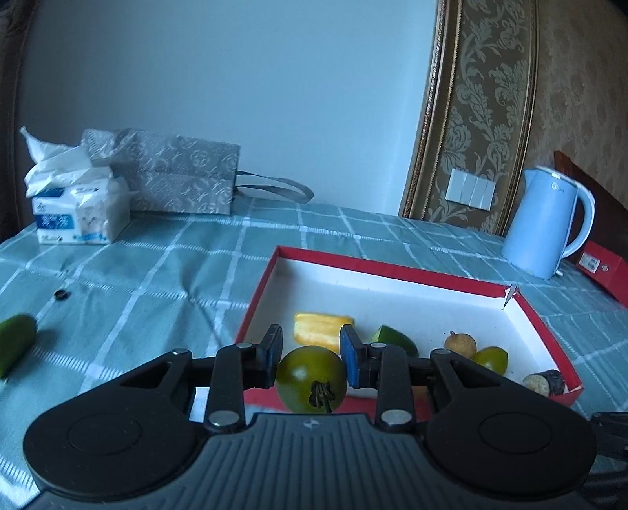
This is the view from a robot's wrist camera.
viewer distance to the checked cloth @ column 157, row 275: 28.4 cm
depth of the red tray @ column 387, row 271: 32.9 cm
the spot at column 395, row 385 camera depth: 7.4 cm
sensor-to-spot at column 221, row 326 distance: 24.0 cm
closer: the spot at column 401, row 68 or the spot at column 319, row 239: The spot at column 319, row 239
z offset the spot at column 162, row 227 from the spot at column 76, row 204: 11.8 cm
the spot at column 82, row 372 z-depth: 15.6 cm
